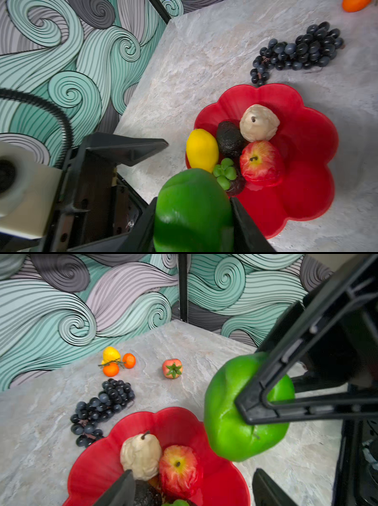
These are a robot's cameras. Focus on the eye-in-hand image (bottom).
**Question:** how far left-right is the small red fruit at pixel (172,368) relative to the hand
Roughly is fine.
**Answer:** 6 cm to the left

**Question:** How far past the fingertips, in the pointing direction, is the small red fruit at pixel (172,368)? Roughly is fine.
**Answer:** Roughly 35 cm

